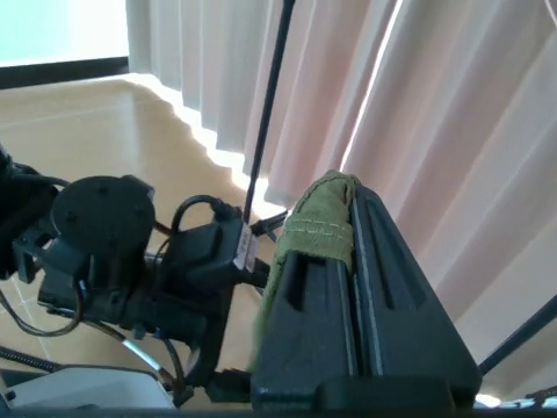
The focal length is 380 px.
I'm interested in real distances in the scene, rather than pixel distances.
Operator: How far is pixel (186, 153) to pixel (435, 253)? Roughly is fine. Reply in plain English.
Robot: Around 0.9 m, point to point.
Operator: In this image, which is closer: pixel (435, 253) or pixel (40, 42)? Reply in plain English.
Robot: The nearer one is pixel (435, 253).
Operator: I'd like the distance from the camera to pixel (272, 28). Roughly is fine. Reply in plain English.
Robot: 0.9 m from the camera.
